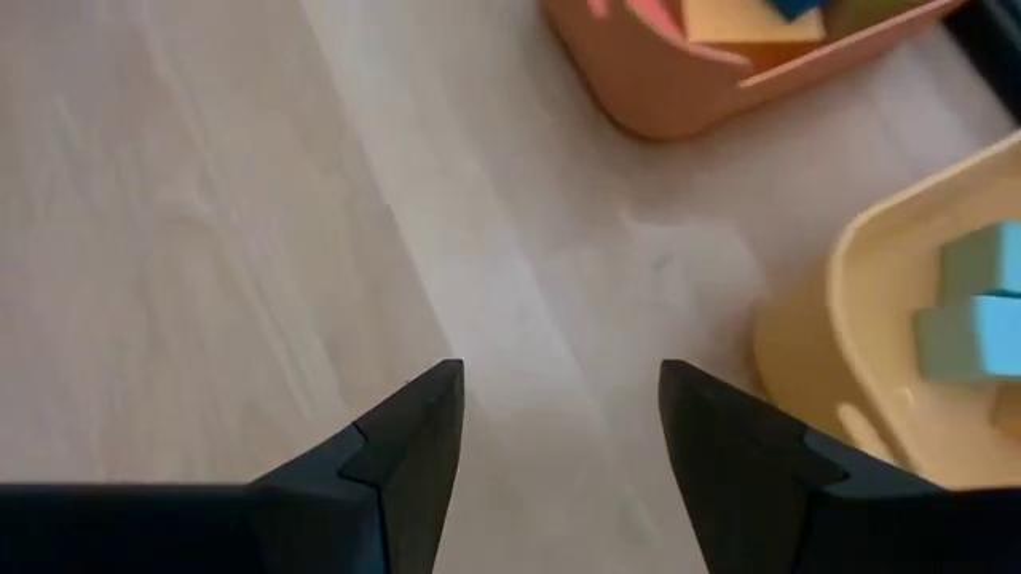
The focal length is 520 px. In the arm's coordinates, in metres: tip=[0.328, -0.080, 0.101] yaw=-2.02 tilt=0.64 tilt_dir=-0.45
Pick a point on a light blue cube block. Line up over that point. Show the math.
Light blue cube block: at (969, 329)
Spot straight below the gripper: (540, 408)
Error right in the picture ~ 0.166 m
Error up in the picture ~ 0.028 m
Picture right, in the arm's axes = (cos(yaw), sin(yaw)) = (cos(-2.02), sin(-2.02)) = (-0.434, -0.901)
Picture up, in the arm's axes = (-sin(yaw), cos(yaw)) = (0.901, -0.434)
Move = error right * picture right + error up * picture up = 0.166 * (-0.434, -0.901) + 0.028 * (0.901, -0.434) = (-0.047, -0.162) m
New position = tip + move = (0.328, -0.080) + (-0.047, -0.162) = (0.281, -0.242) m
Distance to move = sqrt((-0.047)**2 + (-0.162)**2) = 0.169 m
Already lined up (within 0.02 m)? 0.169 >= 0.02, so no
